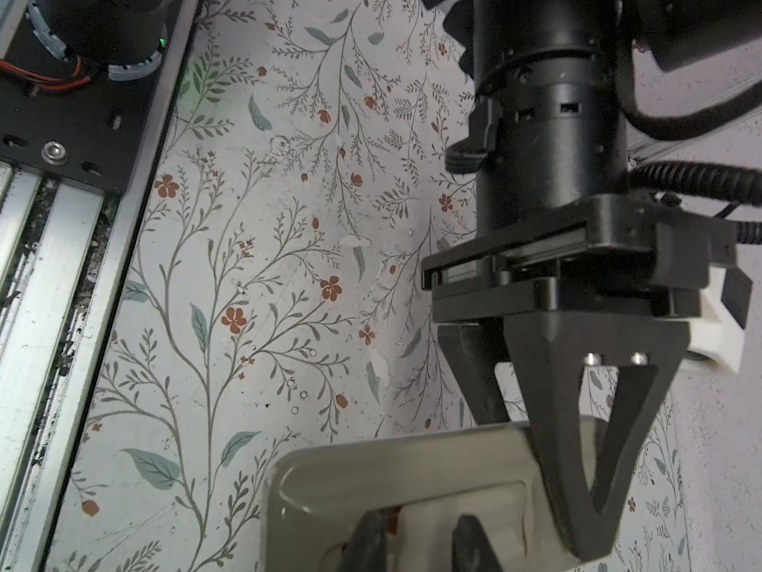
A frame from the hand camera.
With x increasing rightward in the image, would sorting the list [the aluminium rail at (4, 317), the remote control at (426, 554)] by descending x leave it unchanged?
Answer:
no
Sweeping across the picture rightward, which of the aluminium rail at (4, 317) or the remote control at (426, 554) gets touched last?
Answer:
the remote control
